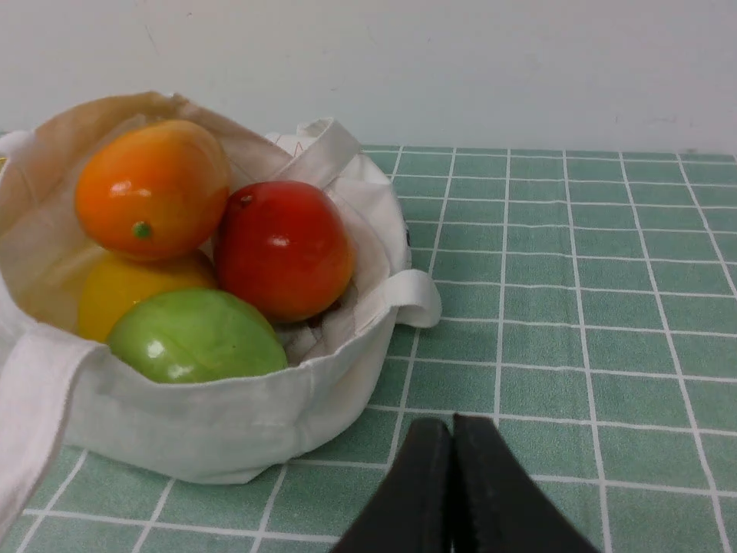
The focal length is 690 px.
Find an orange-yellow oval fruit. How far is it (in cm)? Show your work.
Position in the image: (152, 189)
Edges: (78, 219), (230, 169)
Apparent span = √((230 − 78)² + (219 − 169)²) = 160 px
True span ≈ 7.5 cm
Depth = focal length × true span ÷ apparent span = 690 × 7.5 ÷ 160 = 32.3 cm
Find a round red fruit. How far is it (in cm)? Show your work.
Position in the image: (284, 249)
Edges: (214, 250), (355, 250)
Apparent span = 355 − 214 = 141 px
True span ≈ 7.4 cm
Depth = focal length × true span ÷ apparent span = 690 × 7.4 ÷ 141 = 36.2 cm
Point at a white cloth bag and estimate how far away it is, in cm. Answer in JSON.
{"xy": [229, 418], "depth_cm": 26.0}
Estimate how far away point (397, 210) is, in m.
0.419
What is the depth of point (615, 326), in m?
0.415
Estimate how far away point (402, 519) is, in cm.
8.3
